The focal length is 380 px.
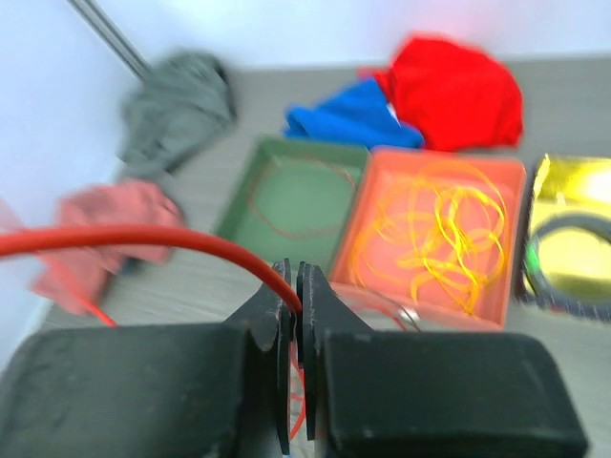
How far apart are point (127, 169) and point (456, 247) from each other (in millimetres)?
624

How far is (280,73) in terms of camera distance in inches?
28.02

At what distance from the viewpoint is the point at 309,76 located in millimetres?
683

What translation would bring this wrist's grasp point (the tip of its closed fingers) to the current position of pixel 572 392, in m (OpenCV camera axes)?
(0.270, 0.147, 0.222)

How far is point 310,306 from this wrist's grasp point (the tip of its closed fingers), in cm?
5.2

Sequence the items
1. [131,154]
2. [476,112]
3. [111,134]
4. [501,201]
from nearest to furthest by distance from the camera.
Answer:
1. [501,201]
2. [476,112]
3. [131,154]
4. [111,134]

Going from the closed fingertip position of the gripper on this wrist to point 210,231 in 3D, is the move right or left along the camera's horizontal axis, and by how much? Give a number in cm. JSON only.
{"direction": "left", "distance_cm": 15.3}

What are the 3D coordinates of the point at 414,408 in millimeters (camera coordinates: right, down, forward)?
(9, 14, 30)

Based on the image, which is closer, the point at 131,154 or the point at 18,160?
the point at 18,160

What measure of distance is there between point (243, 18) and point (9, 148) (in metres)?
0.454

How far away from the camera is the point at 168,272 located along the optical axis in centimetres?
59.3

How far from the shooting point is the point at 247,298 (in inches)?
20.88

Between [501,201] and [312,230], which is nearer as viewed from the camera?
[501,201]

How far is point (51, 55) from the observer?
662mm

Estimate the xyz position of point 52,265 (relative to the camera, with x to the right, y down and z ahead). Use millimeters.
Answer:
(-426, 62, 620)

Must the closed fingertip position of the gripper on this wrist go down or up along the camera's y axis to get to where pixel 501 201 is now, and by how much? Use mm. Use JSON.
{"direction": "up", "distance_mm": 51}

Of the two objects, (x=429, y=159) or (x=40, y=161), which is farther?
(x=40, y=161)

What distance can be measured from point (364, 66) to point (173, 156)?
37.8 centimetres

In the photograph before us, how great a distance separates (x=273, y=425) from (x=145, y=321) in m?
0.568

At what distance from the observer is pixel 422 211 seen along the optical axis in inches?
19.62

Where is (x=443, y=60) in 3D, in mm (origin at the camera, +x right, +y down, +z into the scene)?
(200, -246, 543)

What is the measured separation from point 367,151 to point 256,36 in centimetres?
33.9

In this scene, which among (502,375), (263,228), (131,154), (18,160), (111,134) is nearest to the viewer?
(502,375)

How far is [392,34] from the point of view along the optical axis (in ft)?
1.925

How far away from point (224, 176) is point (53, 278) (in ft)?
1.076

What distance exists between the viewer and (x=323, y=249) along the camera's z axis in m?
0.525

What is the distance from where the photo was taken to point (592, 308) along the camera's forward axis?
1.168 ft
